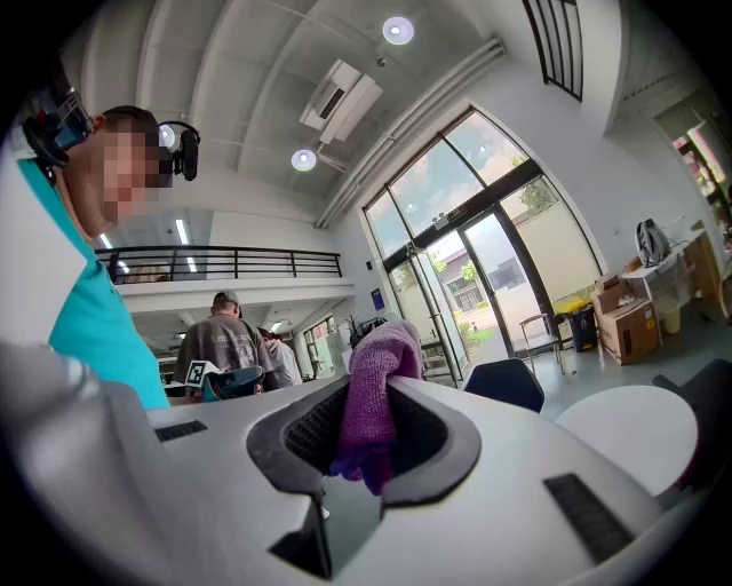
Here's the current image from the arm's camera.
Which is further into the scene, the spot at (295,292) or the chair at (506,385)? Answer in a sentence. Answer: Comparing how far the spot at (295,292) and the chair at (506,385) are from the camera, the farther is the spot at (295,292).
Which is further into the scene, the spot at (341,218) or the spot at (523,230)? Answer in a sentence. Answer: Comparing how far the spot at (341,218) and the spot at (523,230) are from the camera, the farther is the spot at (341,218).
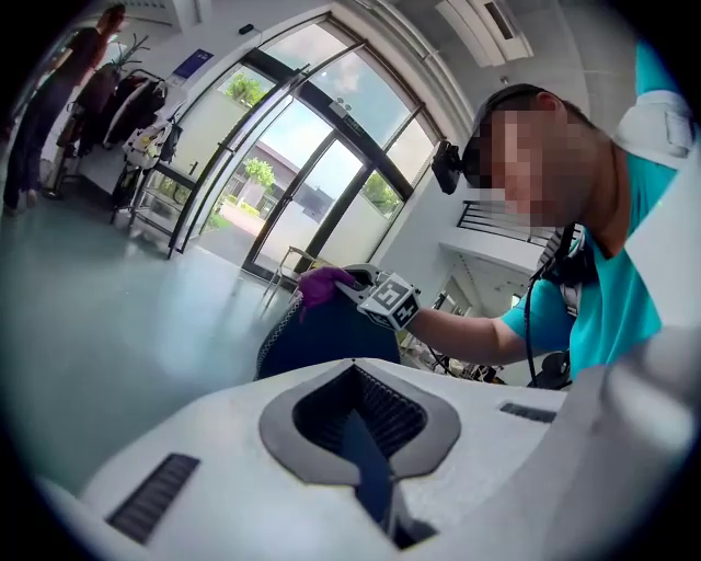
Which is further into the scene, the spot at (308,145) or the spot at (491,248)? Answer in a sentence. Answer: Comparing how far the spot at (308,145) and the spot at (491,248) are from the camera, the farther is the spot at (491,248).
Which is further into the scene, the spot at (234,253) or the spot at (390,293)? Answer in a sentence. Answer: Comparing how far the spot at (234,253) and the spot at (390,293) are from the camera, the farther is the spot at (234,253).
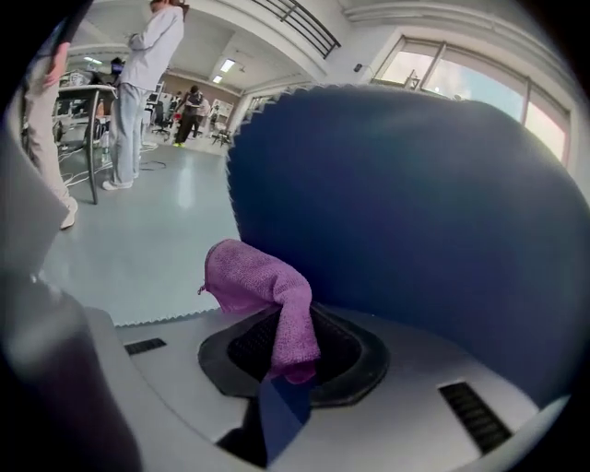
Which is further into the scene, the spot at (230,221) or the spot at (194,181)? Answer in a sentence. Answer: Comparing how far the spot at (230,221) and the spot at (194,181) are from the camera, the farther is the spot at (194,181).
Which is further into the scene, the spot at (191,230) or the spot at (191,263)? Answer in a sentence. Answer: Comparing how far the spot at (191,230) and the spot at (191,263) are from the camera, the farther is the spot at (191,230).
